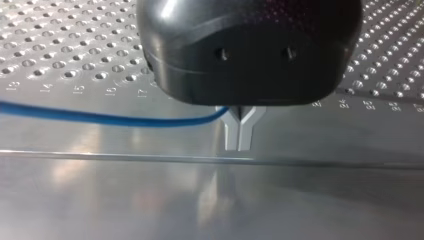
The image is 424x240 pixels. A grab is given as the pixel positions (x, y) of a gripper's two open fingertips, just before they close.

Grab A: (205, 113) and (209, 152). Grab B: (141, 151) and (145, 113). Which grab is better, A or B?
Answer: B

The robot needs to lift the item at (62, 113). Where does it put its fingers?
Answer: [[117, 151], [126, 110]]

